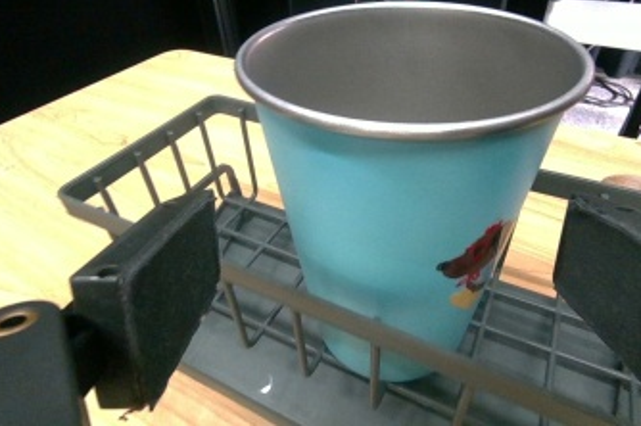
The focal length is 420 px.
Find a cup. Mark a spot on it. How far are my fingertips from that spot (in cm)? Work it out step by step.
Where the fingertips would meet: pixel (377, 227), depth ≈ 11.2 cm
Cup: pixel (409, 175), depth ≈ 8.3 cm
Ahead = object depth - fingertip depth = 8.3 - 11.2 = -2.9 cm
Right of the fingertips ≈ 0.4 cm
Down from the fingertips ≈ -1.2 cm
Total distance = √(ahead² + right² + down²) = √((-2.9)² + 0.4² + (-1.2)²) = 3.2 cm
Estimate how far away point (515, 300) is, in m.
0.185
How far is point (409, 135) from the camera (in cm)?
7.4
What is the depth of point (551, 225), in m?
0.282
